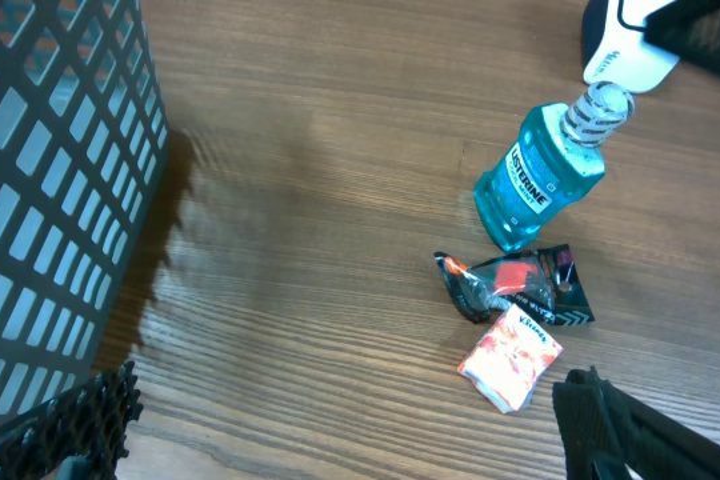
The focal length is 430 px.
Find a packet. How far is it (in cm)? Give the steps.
Pixel: (528, 279)
Edge pixels: (449, 292), (581, 283)
Span in the image = √((581 - 449)² + (292 - 283)²) = 132 px
Actual span ≈ 12.4 cm
Distance from the camera = focal length × actual span / span in the image = 430 × 12.4 / 132 = 40.4 cm
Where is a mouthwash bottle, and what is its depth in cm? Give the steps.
Pixel: (550, 168)
Edge pixels: (521, 126), (587, 192)
Span in the image = √((587 - 521)² + (192 - 126)²) = 93 px
Actual span ≈ 6.9 cm
Distance from the camera = focal length × actual span / span in the image = 430 × 6.9 / 93 = 31.9 cm
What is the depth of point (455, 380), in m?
0.37
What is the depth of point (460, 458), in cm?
34.4
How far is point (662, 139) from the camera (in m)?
0.49
